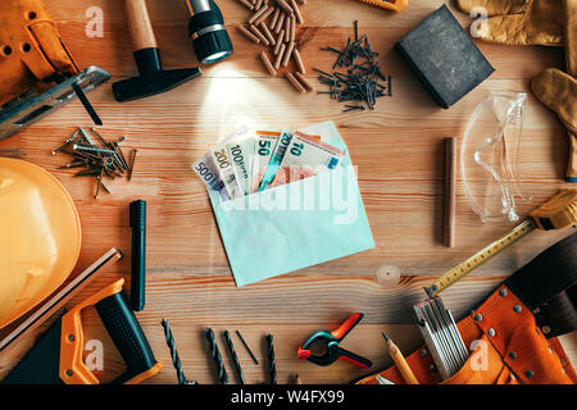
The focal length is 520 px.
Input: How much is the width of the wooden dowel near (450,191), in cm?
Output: 1.2 cm
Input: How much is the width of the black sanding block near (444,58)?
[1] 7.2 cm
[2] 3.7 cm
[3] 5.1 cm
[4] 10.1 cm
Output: 1
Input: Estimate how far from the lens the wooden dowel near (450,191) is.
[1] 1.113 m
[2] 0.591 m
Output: 2
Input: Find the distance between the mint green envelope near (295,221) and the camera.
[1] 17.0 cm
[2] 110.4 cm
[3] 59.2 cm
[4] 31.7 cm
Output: 3
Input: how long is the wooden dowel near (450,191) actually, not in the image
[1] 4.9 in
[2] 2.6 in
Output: 1
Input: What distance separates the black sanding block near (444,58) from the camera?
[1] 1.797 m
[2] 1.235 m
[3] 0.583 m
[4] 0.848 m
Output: 3
